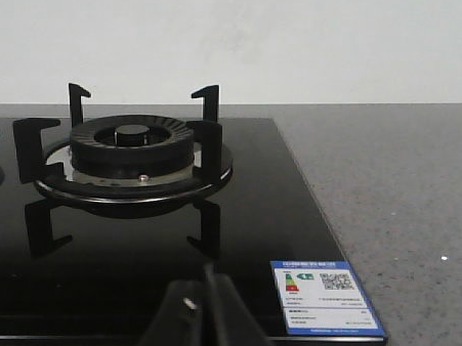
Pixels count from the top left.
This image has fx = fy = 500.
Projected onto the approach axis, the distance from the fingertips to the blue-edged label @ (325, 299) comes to 12.8cm.
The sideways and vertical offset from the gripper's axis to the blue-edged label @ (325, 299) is 6.6cm to the right and 8.0cm down.
